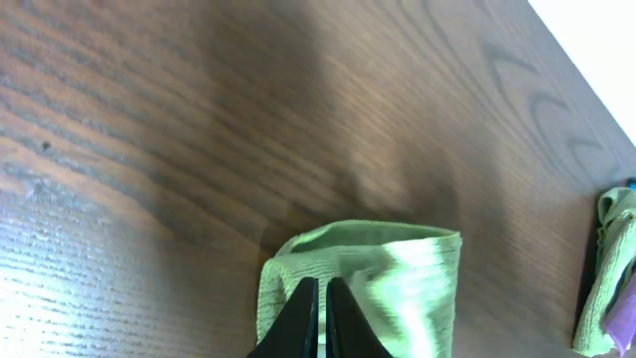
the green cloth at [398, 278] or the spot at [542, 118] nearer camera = The green cloth at [398, 278].
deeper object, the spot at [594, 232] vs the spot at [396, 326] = The spot at [594, 232].
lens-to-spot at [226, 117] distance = 6.9 inches.
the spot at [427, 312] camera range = 7.8 inches.
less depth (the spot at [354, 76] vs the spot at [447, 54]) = The spot at [354, 76].
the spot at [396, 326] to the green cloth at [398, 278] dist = 1.1 inches.
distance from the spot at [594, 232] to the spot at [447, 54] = 14.4 inches.
